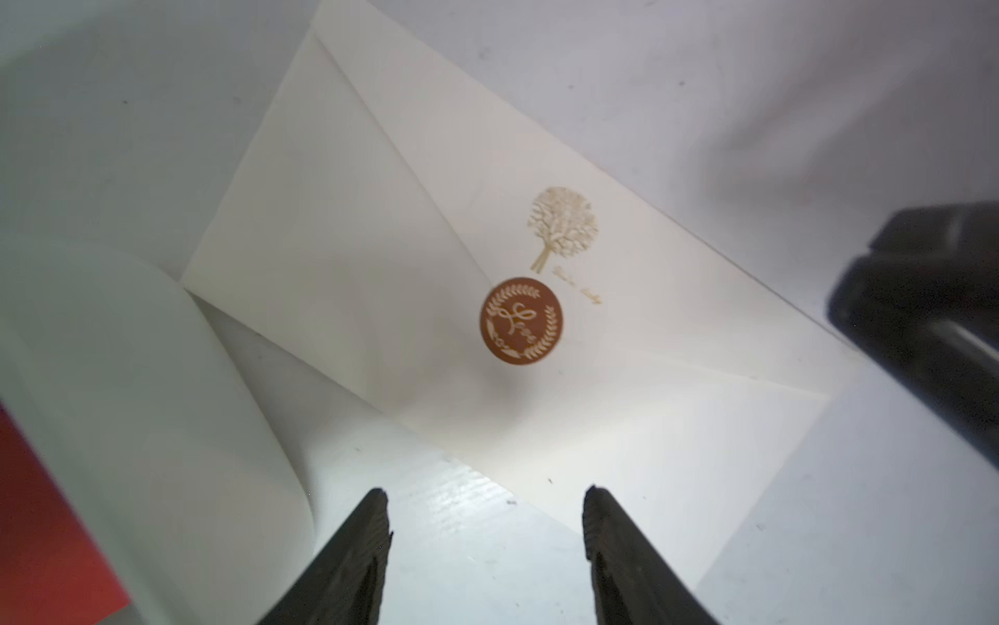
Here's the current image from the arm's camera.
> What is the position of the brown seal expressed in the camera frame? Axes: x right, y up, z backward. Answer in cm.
1.0, -0.1, -12.5
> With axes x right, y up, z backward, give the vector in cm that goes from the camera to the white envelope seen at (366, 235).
-4.5, 2.4, -12.2
